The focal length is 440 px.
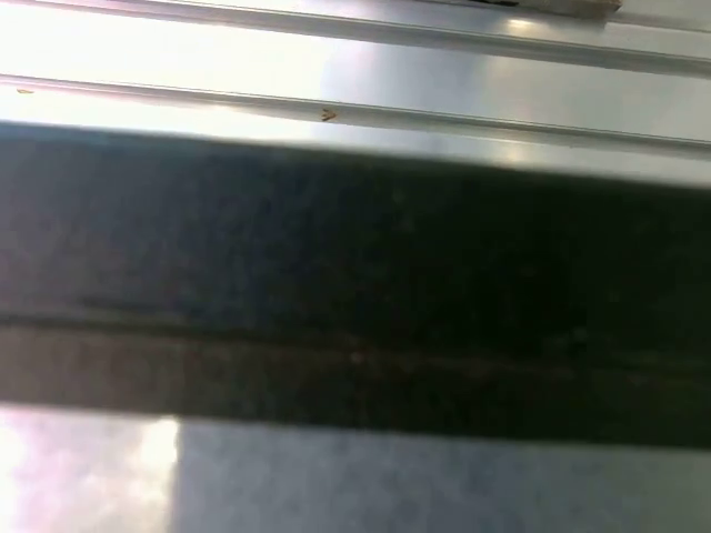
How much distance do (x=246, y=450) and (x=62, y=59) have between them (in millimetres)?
199

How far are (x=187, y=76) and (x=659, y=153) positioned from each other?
8.70 inches

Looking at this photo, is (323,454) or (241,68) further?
(323,454)

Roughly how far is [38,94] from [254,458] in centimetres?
19.5

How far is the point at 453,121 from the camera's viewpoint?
0.20 m

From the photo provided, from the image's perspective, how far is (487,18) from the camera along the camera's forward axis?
20.2 centimetres

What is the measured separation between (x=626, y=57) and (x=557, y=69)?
0.04 meters

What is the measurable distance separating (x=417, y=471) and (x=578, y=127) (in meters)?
0.18

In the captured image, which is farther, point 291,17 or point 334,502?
point 334,502

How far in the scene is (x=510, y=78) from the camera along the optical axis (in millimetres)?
202

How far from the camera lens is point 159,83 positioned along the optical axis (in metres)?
0.19

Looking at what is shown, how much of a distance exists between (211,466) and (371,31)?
22.3cm

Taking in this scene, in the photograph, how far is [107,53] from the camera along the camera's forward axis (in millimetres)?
191

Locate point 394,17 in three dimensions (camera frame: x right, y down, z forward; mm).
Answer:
(19, -116, 200)

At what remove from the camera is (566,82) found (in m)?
0.20

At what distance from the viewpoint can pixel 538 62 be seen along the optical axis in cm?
20.3

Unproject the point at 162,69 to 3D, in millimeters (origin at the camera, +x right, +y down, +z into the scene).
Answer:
(-84, -89, 193)

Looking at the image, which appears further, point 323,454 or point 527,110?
point 323,454

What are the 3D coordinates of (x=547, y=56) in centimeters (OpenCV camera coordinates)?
(9.1, -10.1, 20.4)

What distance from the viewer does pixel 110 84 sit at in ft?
0.63

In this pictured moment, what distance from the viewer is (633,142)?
0.675 ft
